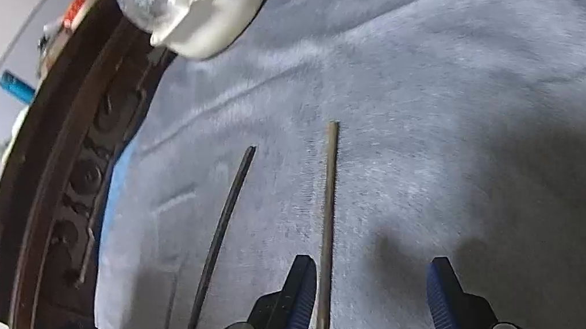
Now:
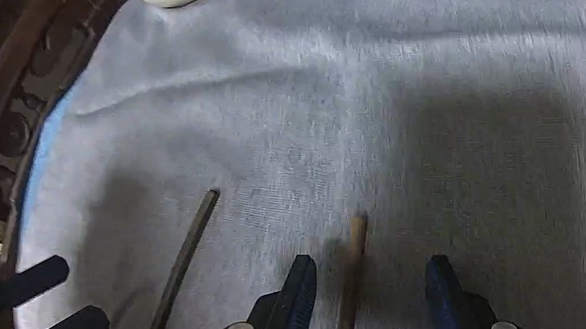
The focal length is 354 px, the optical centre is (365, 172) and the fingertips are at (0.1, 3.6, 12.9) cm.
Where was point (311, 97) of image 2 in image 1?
[306, 77]
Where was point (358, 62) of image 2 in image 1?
[330, 48]
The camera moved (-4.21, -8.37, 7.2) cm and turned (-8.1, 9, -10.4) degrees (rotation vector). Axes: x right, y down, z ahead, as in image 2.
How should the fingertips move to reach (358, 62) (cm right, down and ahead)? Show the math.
Same point in image 1: (330, 48)
Lens distortion: small
With the camera's turn undone = (330, 48) rotated by (8.1, -9, 10.4) degrees = (299, -25)
Parallax in y = -25 - 62 = -87 px
Pixels from centre = -25 - 172 = -197 px
Depth = (focal length × move down - pixels from centre × move ahead) / parallax = (354 × (-8.37) - (-197) × 7.2) / (-87) = (-2962.98 - (-1418.4)) / (-87) = -1544.58 / (-87) = 17.8 cm
Right of the camera ≈ -0.4 cm
Down from the camera ≈ -5.7 cm
Offset = (right, down, depth) - fingertips = (-0.4, -5.7, 17.8) - (0.1, 3.6, 12.9) = (-0.5, -9.3, 4.9) cm
Between the fingers? no
